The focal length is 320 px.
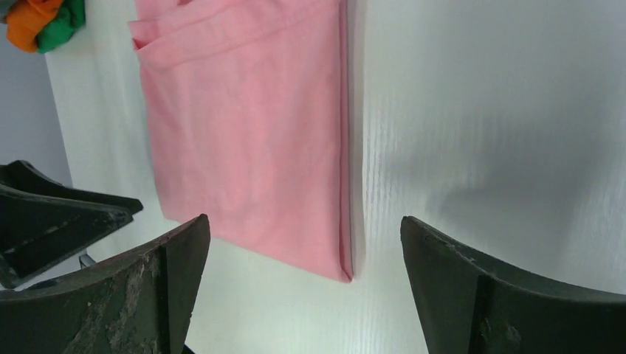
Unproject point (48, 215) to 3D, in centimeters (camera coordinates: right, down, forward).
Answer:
(-19.8, 2.7, 23.5)

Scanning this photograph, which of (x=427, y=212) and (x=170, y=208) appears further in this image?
(x=170, y=208)

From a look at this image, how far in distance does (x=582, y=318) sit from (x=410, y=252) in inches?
3.33

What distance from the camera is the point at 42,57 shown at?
62.2cm

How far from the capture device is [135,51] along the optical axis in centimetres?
32.9

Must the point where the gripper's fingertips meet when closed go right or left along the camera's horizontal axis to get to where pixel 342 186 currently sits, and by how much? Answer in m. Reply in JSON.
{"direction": "right", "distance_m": 0.022}

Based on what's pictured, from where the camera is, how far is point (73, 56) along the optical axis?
471 mm

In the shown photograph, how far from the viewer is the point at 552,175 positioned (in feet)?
0.406

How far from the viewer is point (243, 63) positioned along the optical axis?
228 mm

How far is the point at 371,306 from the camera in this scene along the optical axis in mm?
195

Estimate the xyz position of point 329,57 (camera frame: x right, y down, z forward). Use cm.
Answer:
(0.9, -6.9, 17.9)

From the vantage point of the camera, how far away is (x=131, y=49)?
342 mm

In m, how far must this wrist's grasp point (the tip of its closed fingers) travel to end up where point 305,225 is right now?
0.068

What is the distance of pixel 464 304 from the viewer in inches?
3.52

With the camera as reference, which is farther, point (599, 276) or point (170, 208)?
point (170, 208)

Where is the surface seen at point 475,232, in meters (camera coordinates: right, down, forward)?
(0.075, 0.025, 0.147)

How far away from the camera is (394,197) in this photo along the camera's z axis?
17.1 cm

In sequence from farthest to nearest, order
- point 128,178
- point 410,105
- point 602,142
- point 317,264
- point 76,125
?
1. point 76,125
2. point 128,178
3. point 317,264
4. point 410,105
5. point 602,142

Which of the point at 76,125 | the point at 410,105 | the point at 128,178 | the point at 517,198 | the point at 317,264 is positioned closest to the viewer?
the point at 517,198

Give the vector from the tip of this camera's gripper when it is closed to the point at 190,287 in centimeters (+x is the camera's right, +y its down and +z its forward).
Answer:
(-4.4, 2.2, -2.5)

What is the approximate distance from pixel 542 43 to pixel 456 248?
85 mm

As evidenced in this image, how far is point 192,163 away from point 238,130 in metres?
0.083

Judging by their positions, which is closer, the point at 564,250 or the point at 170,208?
the point at 564,250

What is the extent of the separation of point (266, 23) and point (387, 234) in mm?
154

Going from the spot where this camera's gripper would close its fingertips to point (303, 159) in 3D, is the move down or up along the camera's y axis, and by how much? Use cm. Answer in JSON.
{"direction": "up", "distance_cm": 3.3}

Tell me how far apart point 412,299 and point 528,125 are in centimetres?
10.5

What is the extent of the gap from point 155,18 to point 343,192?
0.830 ft
